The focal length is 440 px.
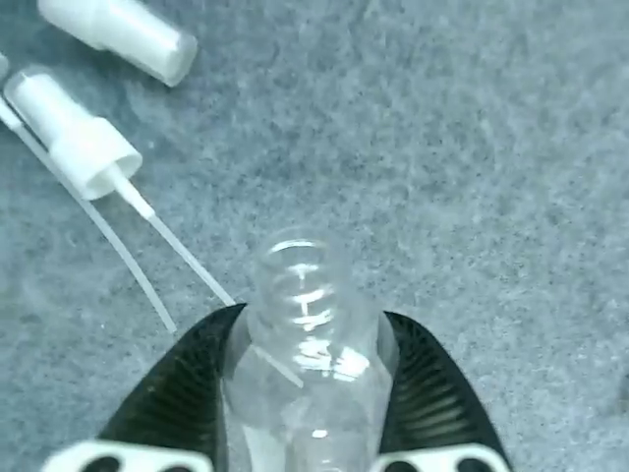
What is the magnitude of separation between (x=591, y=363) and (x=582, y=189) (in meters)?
0.078

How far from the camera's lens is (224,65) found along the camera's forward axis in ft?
0.502

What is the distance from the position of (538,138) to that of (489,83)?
0.094ft

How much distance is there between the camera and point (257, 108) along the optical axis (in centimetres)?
15.7

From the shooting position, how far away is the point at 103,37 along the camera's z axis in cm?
13.6

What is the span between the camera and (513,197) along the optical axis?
0.173 metres

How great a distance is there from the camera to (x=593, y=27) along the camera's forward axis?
0.161m

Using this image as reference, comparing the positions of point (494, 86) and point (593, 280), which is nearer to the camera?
point (494, 86)

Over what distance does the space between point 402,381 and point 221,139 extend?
106 mm

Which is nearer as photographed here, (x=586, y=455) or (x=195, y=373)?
(x=195, y=373)

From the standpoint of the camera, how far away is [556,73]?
0.164 metres

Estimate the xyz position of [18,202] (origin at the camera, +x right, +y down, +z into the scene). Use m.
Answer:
(-0.109, -0.012, 0.157)

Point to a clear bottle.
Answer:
(300, 266)

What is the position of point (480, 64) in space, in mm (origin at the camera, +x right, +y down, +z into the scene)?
(56, -62, 161)

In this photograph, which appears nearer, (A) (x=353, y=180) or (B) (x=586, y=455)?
(A) (x=353, y=180)

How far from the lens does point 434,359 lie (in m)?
0.101

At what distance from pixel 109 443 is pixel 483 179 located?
147 mm

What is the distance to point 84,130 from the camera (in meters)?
0.139
